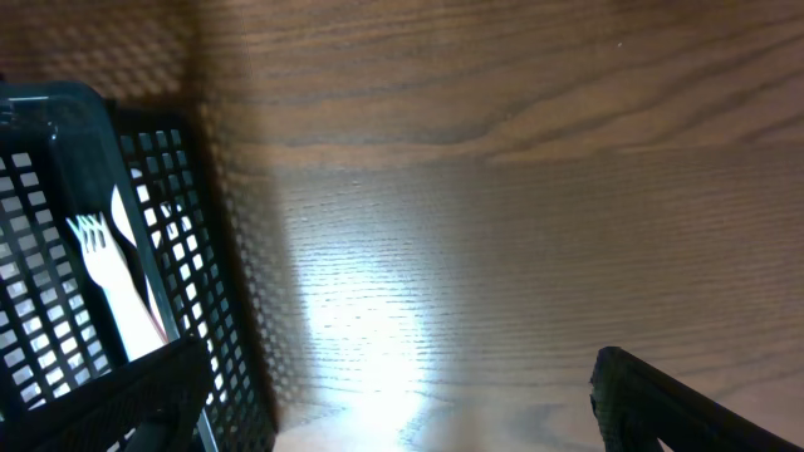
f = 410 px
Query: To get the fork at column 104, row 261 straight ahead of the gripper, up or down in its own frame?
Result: down
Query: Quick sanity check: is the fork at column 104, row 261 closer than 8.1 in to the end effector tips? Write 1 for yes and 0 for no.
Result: 0
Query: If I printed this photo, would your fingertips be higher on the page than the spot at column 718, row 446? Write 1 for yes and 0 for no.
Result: 1
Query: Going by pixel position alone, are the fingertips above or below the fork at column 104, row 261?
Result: below
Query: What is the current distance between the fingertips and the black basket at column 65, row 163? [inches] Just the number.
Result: 11.4
